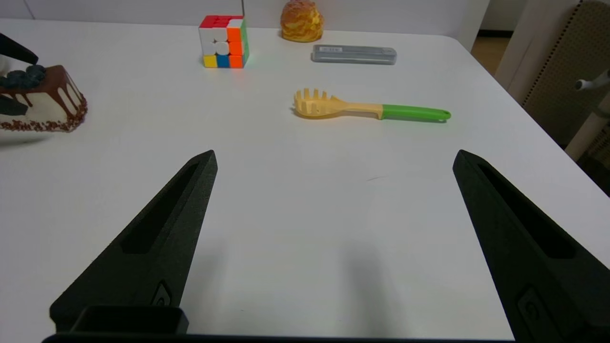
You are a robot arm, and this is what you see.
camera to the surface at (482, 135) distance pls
Estimated at 37.0 cm.
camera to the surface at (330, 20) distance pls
Estimated at 61.1 cm.
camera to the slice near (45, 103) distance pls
Estimated at 32.0 cm.
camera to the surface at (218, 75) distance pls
Estimated at 46.0 cm.
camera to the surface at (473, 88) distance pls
Estimated at 46.3 cm.
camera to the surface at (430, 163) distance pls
Estimated at 32.5 cm.
